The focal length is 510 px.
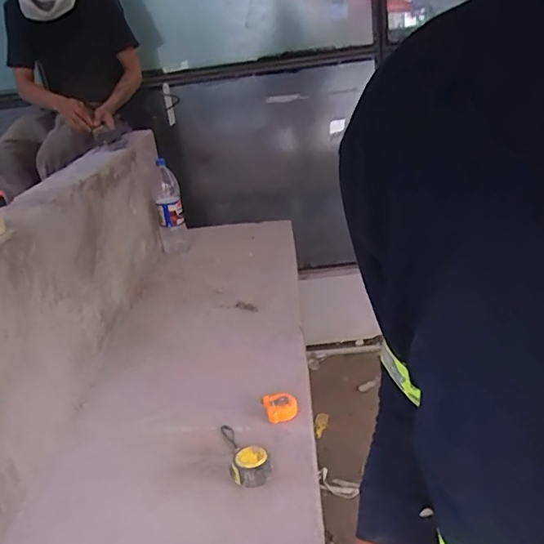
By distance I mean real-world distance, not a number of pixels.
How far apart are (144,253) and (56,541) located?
42.77 inches

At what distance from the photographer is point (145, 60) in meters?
2.051

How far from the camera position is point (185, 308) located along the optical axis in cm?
146.5

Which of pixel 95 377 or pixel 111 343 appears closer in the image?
pixel 95 377

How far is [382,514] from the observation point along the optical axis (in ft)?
1.260

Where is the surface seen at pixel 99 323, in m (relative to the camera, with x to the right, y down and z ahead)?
(-0.438, 0.131, 1.294)

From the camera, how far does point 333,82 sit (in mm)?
2171

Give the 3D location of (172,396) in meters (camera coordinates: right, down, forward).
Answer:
(-0.209, 0.263, 1.078)

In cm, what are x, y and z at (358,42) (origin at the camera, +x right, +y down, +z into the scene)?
(36.1, -96.2, 213.9)

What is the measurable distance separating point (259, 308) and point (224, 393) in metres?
0.386

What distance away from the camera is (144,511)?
803 millimetres

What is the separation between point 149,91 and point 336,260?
3.832 ft

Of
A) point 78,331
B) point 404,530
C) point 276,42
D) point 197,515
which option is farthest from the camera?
point 276,42

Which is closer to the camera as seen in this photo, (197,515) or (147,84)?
(197,515)

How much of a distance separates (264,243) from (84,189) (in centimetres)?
83.4

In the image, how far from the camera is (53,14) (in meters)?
1.771

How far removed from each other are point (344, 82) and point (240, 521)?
1885mm

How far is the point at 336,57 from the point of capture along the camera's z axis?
213.2 centimetres

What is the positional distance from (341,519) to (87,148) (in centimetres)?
147.8

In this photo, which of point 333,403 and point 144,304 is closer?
point 144,304

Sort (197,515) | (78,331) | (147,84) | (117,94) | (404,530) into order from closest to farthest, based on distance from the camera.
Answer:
(404,530) → (197,515) → (78,331) → (117,94) → (147,84)

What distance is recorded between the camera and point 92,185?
1.286 m

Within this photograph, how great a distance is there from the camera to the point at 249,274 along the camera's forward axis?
166.7 centimetres
